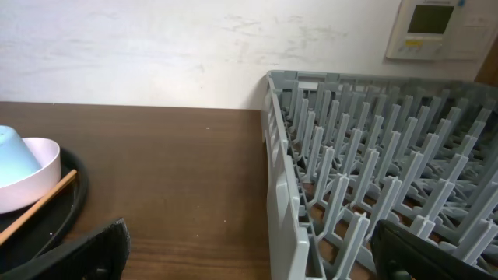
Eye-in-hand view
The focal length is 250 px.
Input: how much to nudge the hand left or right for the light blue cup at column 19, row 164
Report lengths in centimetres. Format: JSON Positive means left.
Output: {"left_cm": 27.7}
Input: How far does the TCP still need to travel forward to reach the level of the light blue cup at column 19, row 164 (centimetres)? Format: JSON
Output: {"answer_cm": 19.0}
